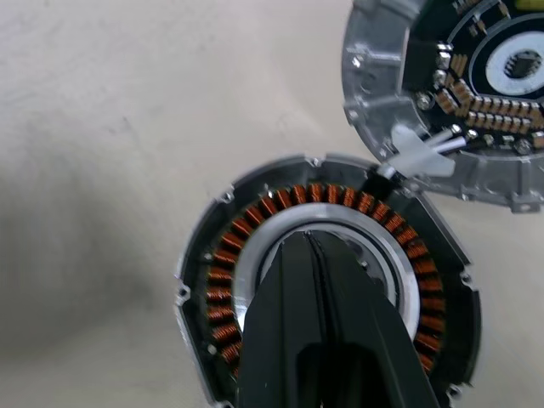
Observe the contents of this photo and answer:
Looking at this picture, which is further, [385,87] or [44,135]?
[44,135]

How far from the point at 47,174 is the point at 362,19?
0.14 m

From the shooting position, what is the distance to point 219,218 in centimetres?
11.0

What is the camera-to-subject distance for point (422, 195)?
0.12m

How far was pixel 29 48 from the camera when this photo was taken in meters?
0.17

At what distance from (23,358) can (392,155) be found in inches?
5.57

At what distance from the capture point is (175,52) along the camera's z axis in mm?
170

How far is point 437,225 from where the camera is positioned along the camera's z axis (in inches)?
4.43

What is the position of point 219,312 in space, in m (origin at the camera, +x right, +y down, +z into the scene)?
(-0.015, 0.032, 0.101)

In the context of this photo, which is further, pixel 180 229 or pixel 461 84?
pixel 180 229

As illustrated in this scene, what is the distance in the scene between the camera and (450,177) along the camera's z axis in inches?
4.35

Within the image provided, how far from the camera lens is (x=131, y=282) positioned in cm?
12.4

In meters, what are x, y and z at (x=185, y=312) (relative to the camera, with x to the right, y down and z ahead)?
(-0.025, 0.032, 0.100)

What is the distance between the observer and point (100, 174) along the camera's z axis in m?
0.14

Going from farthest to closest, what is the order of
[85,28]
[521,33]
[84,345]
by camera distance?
[85,28] > [84,345] > [521,33]

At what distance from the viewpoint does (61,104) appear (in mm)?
154

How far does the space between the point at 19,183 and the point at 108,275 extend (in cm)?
5.8

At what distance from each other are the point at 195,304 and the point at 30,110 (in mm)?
125

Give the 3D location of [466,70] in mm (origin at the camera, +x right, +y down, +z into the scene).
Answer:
(55, -38, 92)

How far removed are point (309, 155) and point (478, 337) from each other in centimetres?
9.2

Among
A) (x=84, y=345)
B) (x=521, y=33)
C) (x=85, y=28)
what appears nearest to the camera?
(x=521, y=33)

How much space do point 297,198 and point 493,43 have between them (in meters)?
0.07

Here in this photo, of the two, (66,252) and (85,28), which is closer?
(66,252)
